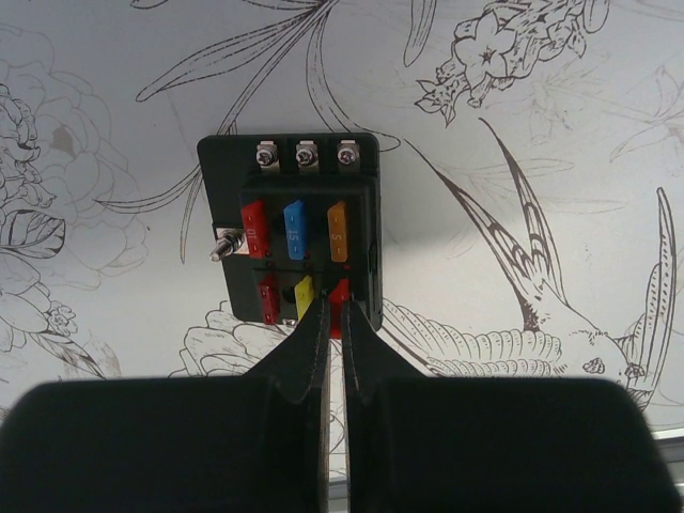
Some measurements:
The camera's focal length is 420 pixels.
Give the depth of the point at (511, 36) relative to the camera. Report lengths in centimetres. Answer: It's roughly 12.6 centimetres from the lens.
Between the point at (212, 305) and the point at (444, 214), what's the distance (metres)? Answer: About 0.119 metres apart.
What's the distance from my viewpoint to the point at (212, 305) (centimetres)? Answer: Approximately 20.5 centimetres.
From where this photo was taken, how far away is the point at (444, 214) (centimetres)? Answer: Looks like 15.7 centimetres.
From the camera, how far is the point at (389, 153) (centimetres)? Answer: I'd estimate 15.1 centimetres.
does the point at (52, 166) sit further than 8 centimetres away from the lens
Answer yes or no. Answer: yes
